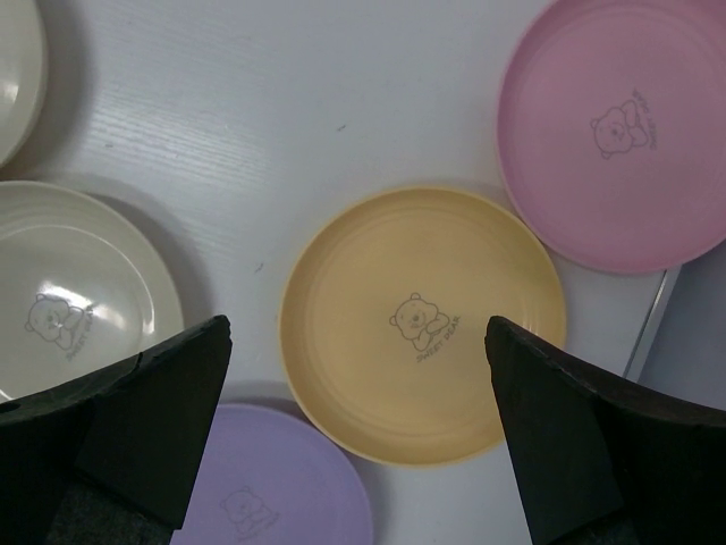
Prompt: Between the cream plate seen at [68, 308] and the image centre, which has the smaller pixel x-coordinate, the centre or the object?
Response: The object.

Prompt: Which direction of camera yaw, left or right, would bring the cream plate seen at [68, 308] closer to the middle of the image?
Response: Left.

